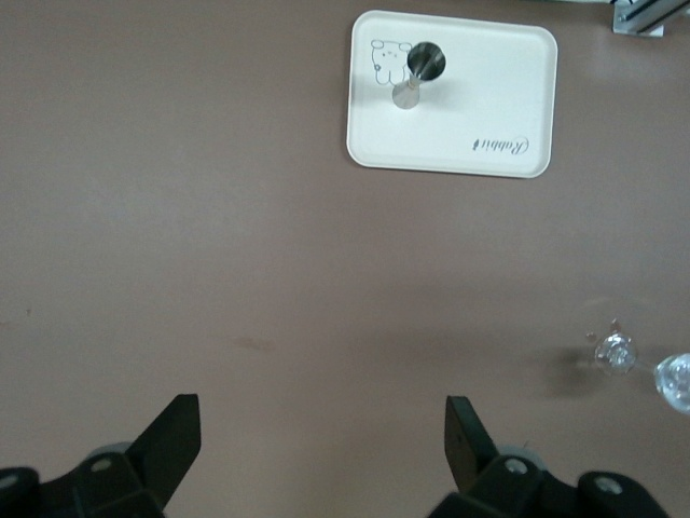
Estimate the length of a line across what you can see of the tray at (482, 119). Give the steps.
Real size ≈ 31.1 cm
Opposite edges: (349, 87), (554, 101)
Size in the image = √((554 - 349)² + (101 - 87)²) = 205 px
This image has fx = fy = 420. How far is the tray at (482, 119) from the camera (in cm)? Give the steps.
Depth = focal length × real size / size in the image = 420 × 31.1 / 205 = 63.7 cm
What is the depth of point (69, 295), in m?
0.588
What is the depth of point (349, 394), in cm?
63.2
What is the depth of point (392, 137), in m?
0.611
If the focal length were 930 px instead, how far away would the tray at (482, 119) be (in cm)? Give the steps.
Depth = focal length × real size / size in the image = 930 × 31.1 / 205 = 141.1 cm
